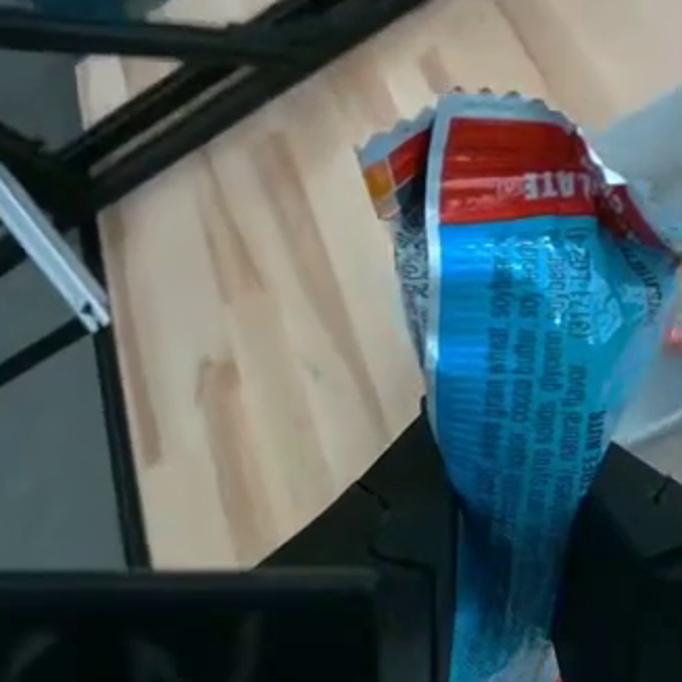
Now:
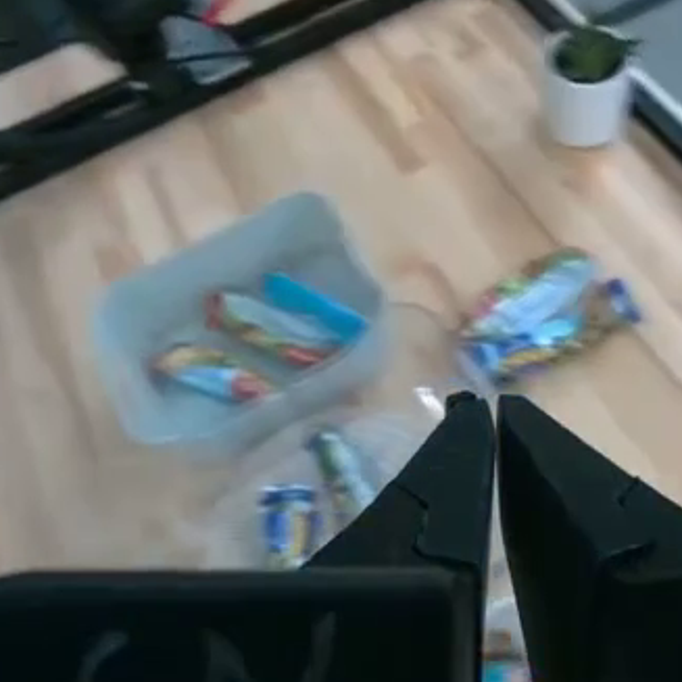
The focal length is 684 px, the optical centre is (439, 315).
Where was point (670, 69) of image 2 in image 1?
out of view
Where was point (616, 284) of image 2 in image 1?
out of view
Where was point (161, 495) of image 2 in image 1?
hidden
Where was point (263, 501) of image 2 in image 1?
hidden
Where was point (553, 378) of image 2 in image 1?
out of view
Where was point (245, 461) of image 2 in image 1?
hidden
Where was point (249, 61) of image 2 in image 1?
out of view
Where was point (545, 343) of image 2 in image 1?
out of view
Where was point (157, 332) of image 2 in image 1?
hidden
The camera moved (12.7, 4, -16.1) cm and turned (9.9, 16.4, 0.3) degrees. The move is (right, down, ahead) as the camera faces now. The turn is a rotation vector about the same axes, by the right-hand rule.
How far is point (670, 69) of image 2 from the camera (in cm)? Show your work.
Same point in image 1: out of view, so can't triangulate
Depth by eye ~ 179.1 cm
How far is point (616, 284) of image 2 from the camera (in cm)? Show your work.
Same point in image 1: out of view, so can't triangulate
Depth by eye ~ 51.3 cm
